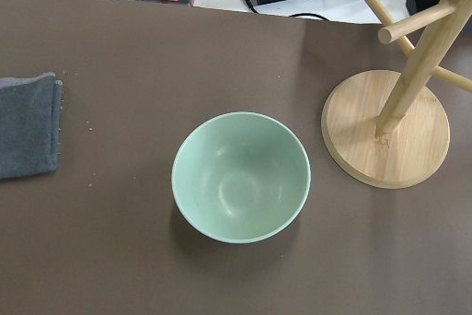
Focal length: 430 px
Tell me if the green bowl is wider than 10 inches. No.
Along the viewing direction, how far away is the green bowl? Use inches. Roughly 18.1 inches.
